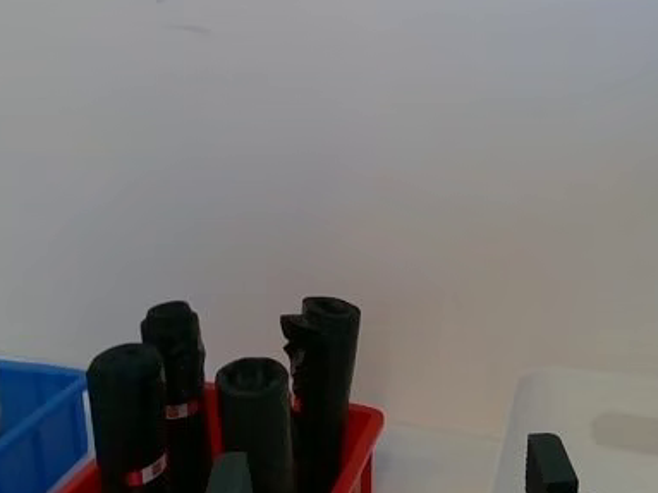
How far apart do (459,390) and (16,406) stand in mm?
397

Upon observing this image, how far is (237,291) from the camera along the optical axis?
664 millimetres

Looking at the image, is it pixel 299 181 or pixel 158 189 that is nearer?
pixel 299 181

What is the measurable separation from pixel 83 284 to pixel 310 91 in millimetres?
333

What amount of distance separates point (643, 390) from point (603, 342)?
7.9cm

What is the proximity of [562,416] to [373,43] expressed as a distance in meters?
0.326

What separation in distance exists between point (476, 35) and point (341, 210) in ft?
0.614

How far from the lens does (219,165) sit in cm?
62.8

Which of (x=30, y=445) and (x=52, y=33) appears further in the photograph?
(x=52, y=33)

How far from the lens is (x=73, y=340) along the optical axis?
76.0 cm

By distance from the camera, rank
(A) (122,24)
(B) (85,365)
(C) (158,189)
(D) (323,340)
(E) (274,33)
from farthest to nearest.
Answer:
(B) (85,365) > (C) (158,189) > (A) (122,24) > (E) (274,33) > (D) (323,340)

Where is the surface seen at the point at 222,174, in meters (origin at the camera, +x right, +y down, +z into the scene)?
(-0.097, -0.066, 0.630)

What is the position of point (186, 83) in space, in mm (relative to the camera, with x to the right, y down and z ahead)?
(-126, -146, 613)

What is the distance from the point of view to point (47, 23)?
2.109 feet

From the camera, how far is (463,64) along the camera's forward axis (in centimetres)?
52.4

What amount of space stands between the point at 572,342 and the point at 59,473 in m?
0.441

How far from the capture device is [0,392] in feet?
2.017

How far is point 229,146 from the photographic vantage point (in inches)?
24.36

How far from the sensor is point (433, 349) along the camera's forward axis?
612 mm

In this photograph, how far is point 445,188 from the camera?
22.06 inches

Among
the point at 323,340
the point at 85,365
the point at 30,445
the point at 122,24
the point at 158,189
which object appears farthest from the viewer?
the point at 85,365

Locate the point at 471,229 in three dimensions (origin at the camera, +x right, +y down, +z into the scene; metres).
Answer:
(0.120, -0.014, 0.563)
